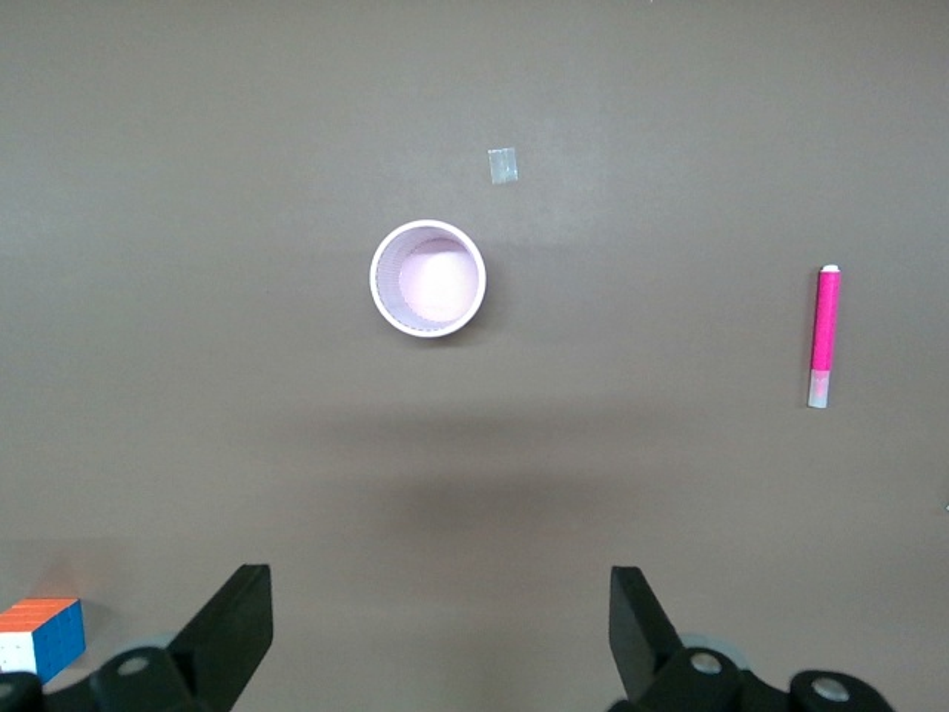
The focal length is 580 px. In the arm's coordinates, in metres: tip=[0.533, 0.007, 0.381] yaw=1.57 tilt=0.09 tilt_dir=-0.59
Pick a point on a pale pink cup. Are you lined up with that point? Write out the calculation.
Pale pink cup: at (427, 276)
Spot straight below the gripper: (488, 361)
Gap right in the image ≈ -0.056 m
Gap up in the image ≈ 0.081 m
Image right, in the arm's axes = (cos(yaw), sin(yaw)) = (cos(1.57), sin(1.57)) = (0.001, 1.000)
Image up, in the arm's axes = (-sin(yaw), cos(yaw)) = (-1.000, 0.001)
Move = gap right * image right + gap up * image up = -0.056 * (0.001, 1.000) + 0.081 * (-1.000, 0.001) = (-0.081, -0.056) m
Goal = tip + move = (0.533, 0.007) + (-0.081, -0.056) = (0.452, -0.049) m
Length of the move = sqrt((-0.081)^2 + (-0.056)^2) = 0.098 m
Lined up (within 0.02 m)? 0.098 >= 0.02, so no
